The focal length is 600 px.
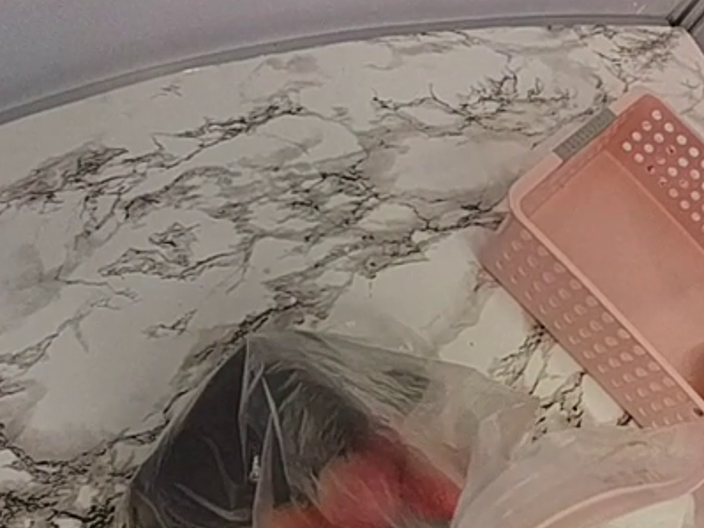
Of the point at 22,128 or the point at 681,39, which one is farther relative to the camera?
the point at 681,39

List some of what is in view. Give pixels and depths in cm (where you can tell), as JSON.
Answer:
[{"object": "dark eggplant", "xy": [221, 437]}, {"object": "pink basket", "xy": [644, 260], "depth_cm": 46.0}]

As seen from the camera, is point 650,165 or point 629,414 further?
point 650,165

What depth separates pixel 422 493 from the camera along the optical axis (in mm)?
247

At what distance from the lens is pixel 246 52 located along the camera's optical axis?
1.600ft

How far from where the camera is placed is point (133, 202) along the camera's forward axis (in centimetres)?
41.0

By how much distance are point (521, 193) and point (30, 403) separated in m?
0.339

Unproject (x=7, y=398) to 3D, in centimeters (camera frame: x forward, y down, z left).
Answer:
(33.7, 7.8, 22.5)

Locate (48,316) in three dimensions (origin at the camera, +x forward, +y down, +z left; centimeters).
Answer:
(36.4, 3.0, 20.4)

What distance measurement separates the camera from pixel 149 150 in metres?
0.431

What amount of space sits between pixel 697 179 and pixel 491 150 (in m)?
0.182

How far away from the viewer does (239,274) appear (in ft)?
1.308

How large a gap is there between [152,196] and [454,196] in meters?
0.226

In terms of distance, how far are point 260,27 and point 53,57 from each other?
0.579 feet

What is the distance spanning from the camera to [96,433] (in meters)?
0.338

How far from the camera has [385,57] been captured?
0.511 metres

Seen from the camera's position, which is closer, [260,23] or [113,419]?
[113,419]

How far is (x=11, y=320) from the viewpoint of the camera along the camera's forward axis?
359 millimetres
